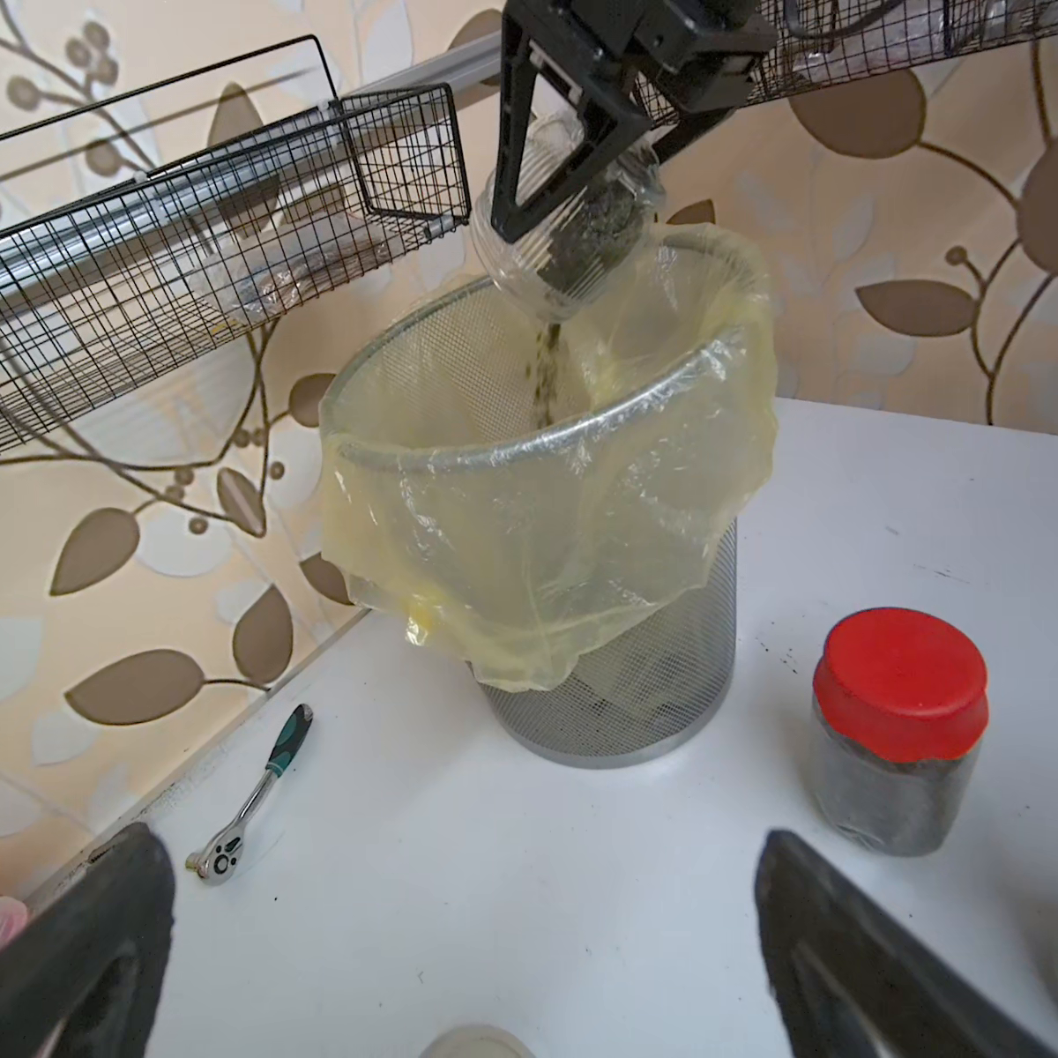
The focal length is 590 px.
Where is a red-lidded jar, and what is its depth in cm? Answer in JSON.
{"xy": [903, 677], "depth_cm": 27.9}
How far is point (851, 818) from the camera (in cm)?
33.3
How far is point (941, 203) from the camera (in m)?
0.556
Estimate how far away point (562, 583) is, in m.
0.290
